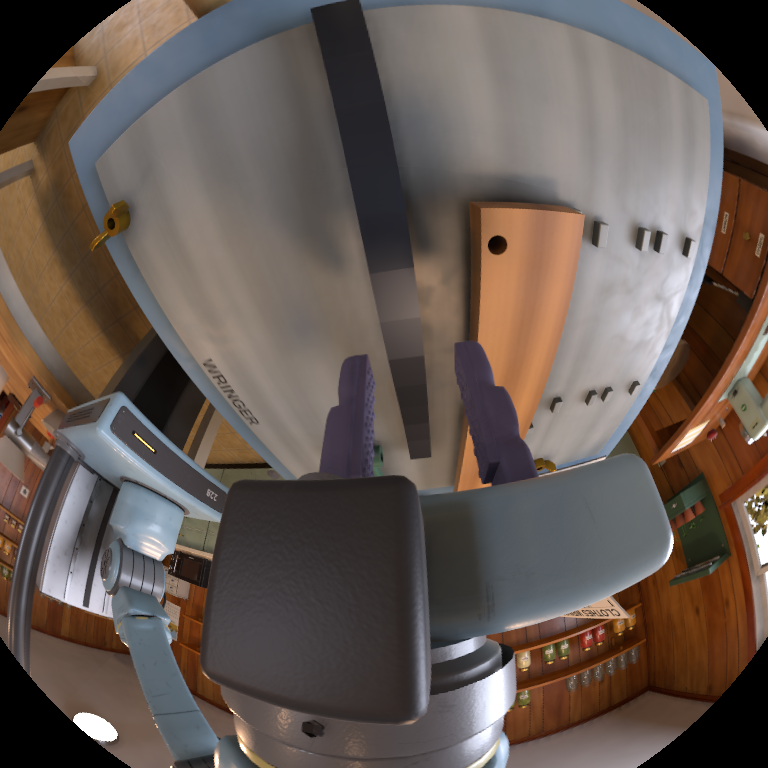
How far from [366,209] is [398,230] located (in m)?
0.017

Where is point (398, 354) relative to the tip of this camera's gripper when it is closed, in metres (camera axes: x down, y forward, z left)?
(-0.010, 0.038, -0.013)

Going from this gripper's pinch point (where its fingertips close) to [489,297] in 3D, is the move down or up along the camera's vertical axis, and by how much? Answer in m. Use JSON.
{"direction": "up", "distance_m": 0.036}

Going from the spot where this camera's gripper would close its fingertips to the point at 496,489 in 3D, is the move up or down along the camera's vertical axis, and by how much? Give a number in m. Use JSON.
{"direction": "down", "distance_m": 0.030}

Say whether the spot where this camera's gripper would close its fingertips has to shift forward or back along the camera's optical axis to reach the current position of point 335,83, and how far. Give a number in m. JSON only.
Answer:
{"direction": "back", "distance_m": 0.054}

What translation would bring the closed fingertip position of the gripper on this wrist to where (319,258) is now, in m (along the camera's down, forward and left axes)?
(-0.062, 0.020, 0.031)

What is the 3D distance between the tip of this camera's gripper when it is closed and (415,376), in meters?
0.059

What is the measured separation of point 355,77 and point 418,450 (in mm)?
274

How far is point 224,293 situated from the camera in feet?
0.491

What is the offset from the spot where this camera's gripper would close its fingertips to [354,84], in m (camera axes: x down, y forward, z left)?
(-0.116, -0.053, 0.007)

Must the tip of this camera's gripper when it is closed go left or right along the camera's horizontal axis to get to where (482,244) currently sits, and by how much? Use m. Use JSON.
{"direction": "right", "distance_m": 0.049}

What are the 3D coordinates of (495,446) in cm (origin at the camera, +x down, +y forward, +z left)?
(1.8, 7.4, -3.2)

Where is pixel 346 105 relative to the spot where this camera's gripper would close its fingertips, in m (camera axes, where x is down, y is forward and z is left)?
(-0.108, -0.046, 0.011)

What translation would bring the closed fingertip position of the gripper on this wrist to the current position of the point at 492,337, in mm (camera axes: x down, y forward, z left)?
(-19, 27, -66)

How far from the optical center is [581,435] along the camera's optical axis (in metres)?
0.275

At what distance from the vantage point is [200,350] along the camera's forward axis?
0.181 metres

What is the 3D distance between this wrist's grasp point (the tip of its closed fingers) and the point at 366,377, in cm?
1.6

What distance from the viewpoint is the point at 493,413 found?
8.1 centimetres

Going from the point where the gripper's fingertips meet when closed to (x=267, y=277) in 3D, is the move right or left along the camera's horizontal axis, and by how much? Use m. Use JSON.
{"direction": "left", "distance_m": 0.064}

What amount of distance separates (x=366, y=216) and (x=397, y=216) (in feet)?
0.044
